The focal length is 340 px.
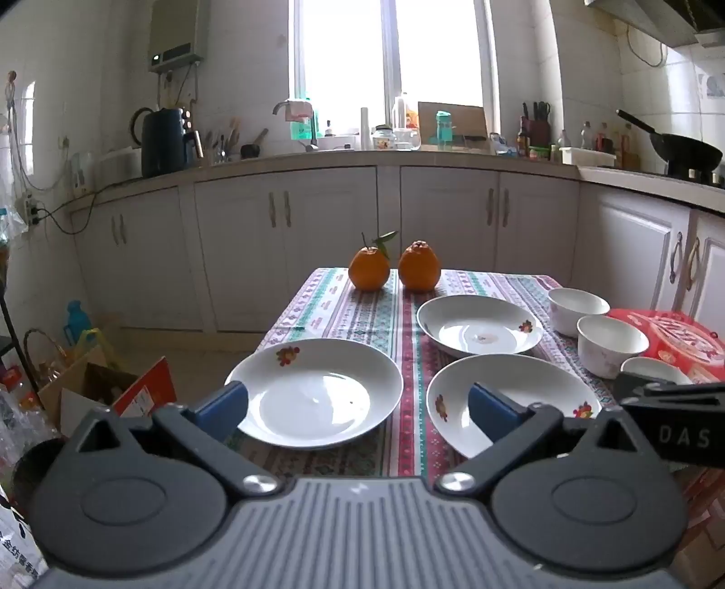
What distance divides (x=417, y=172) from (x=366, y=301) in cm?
76.0

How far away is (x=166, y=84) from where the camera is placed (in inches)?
54.58

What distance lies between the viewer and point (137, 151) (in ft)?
3.982

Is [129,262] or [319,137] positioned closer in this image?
[129,262]

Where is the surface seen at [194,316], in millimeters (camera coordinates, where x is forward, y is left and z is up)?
(1436, 762, -54)

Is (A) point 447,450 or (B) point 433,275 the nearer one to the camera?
(A) point 447,450

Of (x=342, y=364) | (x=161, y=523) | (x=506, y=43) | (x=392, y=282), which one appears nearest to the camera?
(x=161, y=523)

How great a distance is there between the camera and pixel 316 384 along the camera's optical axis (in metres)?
0.367

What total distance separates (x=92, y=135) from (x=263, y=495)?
7.188 feet

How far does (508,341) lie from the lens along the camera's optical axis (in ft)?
1.453

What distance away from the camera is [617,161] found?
1.154 metres

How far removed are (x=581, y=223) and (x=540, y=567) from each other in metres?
1.443

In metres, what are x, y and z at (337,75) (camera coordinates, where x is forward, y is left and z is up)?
(1.506, 0.116, 1.226)

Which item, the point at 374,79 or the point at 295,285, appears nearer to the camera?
the point at 295,285

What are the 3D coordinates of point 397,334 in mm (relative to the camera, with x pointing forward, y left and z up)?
(479, -54, -43)

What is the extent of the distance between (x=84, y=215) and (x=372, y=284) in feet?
5.237

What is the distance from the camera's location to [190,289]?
138.3 cm

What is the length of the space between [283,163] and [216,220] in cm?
36.4

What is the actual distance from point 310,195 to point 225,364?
0.811m

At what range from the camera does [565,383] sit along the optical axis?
30.9 centimetres

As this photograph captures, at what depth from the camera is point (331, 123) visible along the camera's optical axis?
1.587 metres

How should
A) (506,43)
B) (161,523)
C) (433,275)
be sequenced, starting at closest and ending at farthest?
(161,523) < (433,275) < (506,43)

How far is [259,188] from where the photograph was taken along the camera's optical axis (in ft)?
3.924
